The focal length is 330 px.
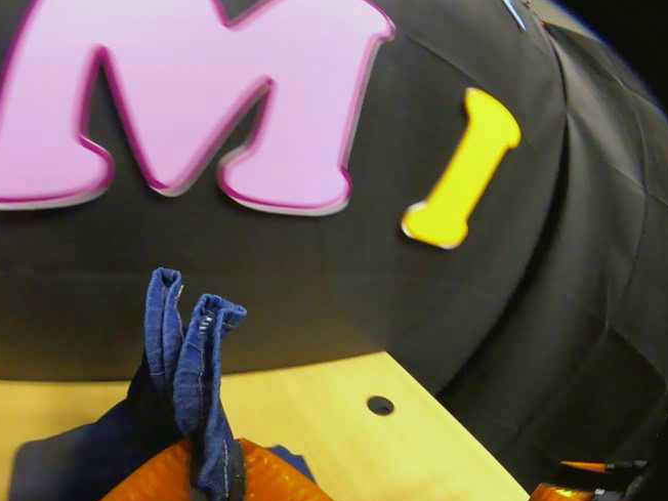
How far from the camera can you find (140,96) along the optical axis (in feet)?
0.55

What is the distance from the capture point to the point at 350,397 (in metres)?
0.38

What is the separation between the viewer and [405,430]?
35.1cm

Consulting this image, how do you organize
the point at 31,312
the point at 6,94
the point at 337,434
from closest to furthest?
the point at 6,94 < the point at 31,312 < the point at 337,434

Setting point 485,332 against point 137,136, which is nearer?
point 137,136

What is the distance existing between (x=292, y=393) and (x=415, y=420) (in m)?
0.18

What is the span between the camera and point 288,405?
32.7 cm

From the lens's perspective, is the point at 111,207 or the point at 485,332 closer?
the point at 111,207

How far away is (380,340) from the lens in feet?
1.59

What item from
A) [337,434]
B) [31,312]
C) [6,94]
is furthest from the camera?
[337,434]

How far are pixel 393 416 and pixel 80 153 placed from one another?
1.490ft

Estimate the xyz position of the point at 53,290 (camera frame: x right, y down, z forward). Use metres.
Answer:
(-0.227, 0.032, 0.195)

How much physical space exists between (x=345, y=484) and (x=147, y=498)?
10.63 inches

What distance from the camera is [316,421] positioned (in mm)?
318

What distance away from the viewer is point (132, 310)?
0.814ft

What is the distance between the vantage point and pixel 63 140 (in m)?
0.15

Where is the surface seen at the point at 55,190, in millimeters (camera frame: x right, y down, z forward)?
(-181, -56, 160)

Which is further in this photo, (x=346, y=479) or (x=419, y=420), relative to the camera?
(x=419, y=420)

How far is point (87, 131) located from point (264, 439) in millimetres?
340

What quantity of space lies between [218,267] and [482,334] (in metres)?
0.66

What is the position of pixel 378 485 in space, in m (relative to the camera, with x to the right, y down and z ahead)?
(0.072, 0.260, 0.256)

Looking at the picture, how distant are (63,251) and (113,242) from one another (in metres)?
0.04

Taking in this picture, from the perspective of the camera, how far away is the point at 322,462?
0.26 meters
